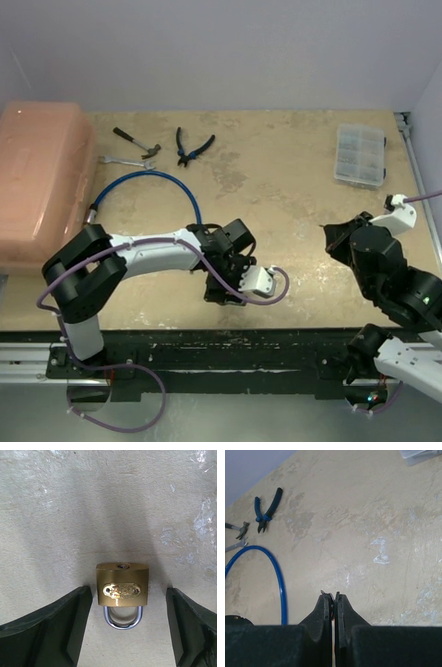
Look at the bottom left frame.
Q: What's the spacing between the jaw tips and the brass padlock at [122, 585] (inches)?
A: 0.6
